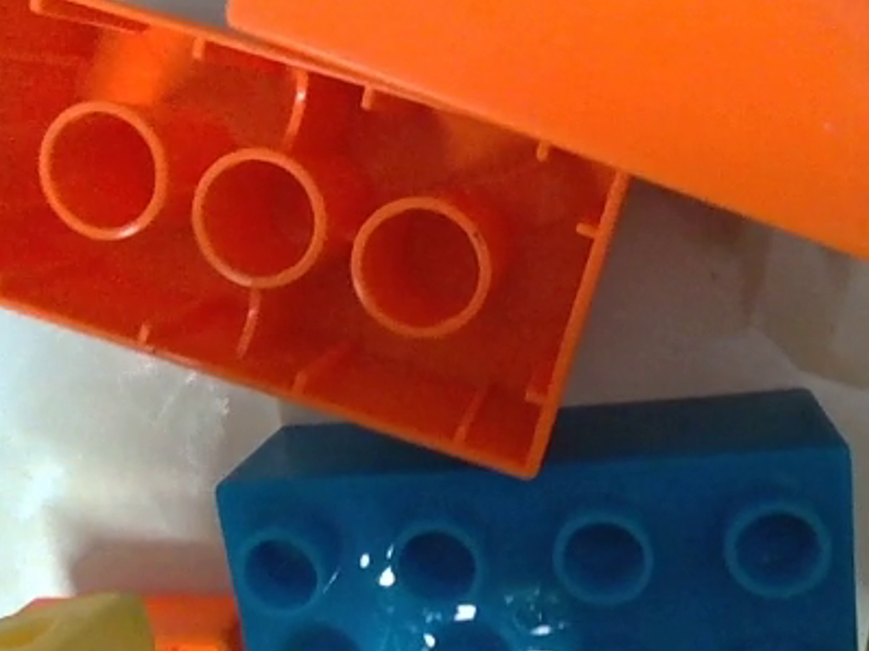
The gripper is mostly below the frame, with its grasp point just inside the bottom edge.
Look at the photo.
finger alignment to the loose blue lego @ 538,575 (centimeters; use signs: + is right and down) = [+0.3, -1.1]
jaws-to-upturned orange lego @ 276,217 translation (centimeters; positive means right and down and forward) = [-2.4, -4.3, +1.3]
